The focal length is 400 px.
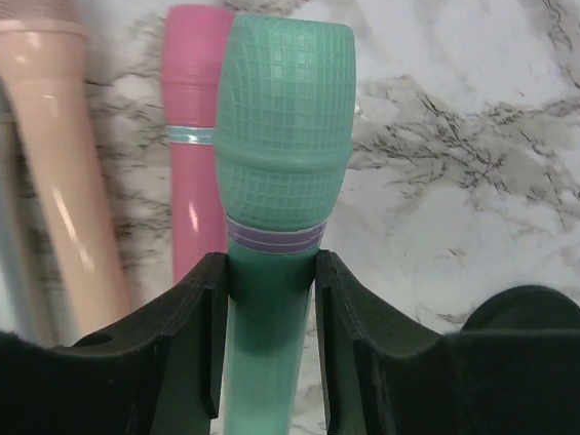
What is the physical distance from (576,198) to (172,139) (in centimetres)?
28.6

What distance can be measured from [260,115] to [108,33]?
17.8cm

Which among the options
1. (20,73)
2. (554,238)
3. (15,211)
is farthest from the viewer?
(554,238)

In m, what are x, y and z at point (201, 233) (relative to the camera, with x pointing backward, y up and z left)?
(-0.230, -0.009, 0.050)

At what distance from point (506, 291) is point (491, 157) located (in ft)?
0.337

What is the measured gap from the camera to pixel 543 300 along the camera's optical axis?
295 mm

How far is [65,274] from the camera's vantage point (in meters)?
0.227

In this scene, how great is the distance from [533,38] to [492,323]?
0.652 ft

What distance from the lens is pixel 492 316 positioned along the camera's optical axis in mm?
294

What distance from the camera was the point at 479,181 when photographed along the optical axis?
0.920 feet

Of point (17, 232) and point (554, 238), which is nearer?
point (17, 232)

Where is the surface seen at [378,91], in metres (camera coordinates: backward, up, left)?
(-0.258, 0.081, -0.057)

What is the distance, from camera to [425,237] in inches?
11.20

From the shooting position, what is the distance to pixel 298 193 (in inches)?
4.54

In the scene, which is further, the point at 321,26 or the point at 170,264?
the point at 170,264

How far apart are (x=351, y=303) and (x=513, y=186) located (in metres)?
0.244

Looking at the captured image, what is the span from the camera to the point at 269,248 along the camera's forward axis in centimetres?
12.5

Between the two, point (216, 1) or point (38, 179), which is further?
point (216, 1)

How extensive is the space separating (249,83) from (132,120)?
0.165 metres

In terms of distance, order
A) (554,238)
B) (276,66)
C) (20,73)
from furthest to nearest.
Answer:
(554,238)
(20,73)
(276,66)

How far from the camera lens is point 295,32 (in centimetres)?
10.0

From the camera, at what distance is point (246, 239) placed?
0.412ft

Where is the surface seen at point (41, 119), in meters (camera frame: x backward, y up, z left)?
(-0.203, 0.050, 0.127)
